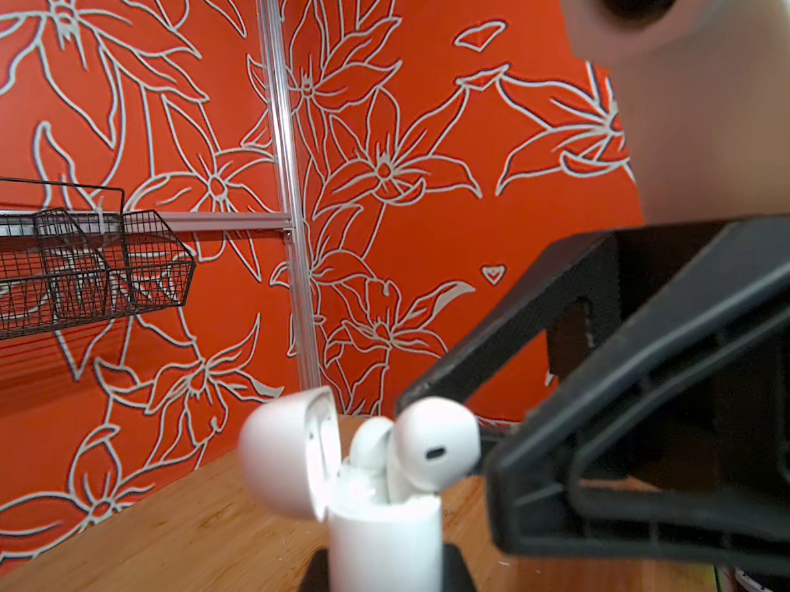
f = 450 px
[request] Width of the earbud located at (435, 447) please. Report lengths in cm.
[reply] I'd say 1.8 centimeters.
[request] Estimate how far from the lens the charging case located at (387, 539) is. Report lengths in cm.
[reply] Estimated at 7.2 centimeters.
